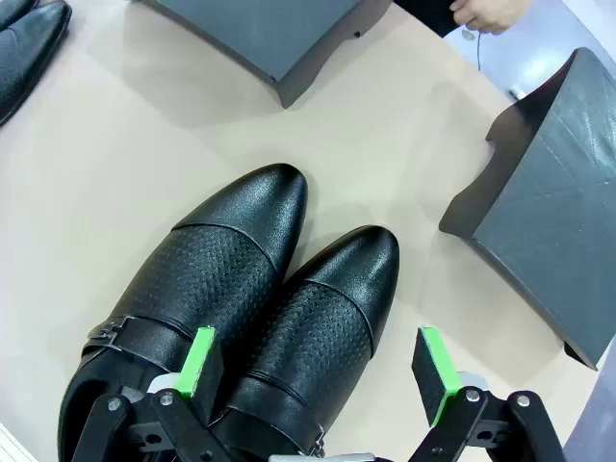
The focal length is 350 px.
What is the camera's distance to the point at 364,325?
22.1 centimetres

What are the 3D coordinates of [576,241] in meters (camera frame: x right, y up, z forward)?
(0.218, -0.003, 0.225)

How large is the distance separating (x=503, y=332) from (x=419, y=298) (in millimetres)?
101

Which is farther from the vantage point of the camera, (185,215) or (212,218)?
(185,215)

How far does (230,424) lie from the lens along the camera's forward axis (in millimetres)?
150

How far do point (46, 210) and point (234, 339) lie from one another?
20.4 centimetres

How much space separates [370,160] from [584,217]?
0.637ft

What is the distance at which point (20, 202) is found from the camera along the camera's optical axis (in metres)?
0.232

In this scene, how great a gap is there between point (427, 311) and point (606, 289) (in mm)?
175

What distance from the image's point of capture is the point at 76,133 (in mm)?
249

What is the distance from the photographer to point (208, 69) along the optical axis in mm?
276

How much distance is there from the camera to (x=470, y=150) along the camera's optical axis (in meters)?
0.306

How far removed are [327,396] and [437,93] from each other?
0.290 m

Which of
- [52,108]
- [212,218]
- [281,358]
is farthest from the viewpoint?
[52,108]

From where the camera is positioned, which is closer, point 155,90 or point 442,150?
point 155,90

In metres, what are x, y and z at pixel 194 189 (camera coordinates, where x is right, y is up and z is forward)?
(-0.089, 0.038, 0.260)

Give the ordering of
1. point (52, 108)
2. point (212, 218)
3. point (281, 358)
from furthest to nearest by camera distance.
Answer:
point (52, 108), point (212, 218), point (281, 358)

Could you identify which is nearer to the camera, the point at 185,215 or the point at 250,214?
the point at 250,214

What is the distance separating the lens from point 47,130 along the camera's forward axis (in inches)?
9.61

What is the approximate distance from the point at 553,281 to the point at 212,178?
0.931 feet

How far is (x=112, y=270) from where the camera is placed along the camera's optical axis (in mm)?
240

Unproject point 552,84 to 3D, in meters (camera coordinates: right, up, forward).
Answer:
(0.218, 0.137, 0.235)

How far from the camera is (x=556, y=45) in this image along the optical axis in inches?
52.07
